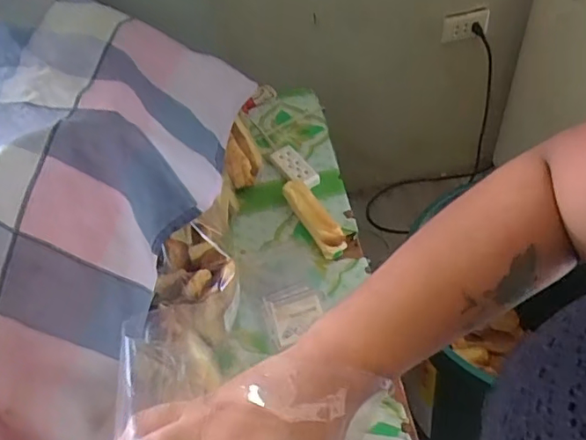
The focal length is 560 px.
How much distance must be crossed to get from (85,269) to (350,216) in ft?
1.525

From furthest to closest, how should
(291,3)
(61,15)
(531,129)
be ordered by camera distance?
(531,129) → (291,3) → (61,15)

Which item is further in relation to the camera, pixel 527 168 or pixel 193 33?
pixel 193 33

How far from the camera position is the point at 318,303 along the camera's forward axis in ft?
2.662

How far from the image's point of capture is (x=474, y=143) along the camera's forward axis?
1.683 meters

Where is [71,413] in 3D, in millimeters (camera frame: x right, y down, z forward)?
(-199, 174, 502)

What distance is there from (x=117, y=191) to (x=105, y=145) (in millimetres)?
47

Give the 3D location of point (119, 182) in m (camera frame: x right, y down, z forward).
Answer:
(-0.177, -0.038, 0.568)

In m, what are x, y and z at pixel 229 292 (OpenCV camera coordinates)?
(-0.085, 0.097, 0.745)

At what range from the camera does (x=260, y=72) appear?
144.2 cm

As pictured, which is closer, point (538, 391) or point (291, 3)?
point (538, 391)

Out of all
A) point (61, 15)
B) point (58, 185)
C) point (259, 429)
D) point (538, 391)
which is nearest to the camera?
point (538, 391)

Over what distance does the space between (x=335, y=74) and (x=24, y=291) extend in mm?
1091

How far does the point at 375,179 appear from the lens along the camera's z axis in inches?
68.62

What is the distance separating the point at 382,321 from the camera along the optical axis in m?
0.309

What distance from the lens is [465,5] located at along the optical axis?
1.261m

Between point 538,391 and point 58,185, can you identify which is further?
point 58,185

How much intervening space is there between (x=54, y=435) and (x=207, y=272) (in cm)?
27.2

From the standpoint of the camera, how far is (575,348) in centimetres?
22.4

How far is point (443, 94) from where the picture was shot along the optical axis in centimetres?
150.5

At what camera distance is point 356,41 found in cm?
128.7

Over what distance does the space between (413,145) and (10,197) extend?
1.314 m

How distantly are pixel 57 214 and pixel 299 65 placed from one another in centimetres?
98.4
